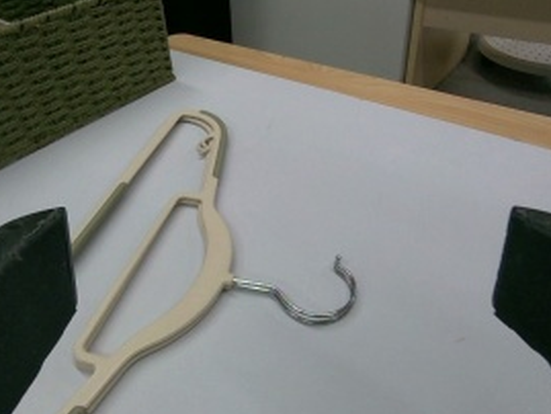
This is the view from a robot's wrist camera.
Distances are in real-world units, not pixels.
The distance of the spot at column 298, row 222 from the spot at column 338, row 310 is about 9 centimeters.
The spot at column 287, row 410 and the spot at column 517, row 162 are 28 centimeters apart.
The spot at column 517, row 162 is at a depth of 38 centimeters.
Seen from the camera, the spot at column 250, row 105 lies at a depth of 48 centimeters.
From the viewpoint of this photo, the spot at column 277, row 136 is 43 centimeters away.
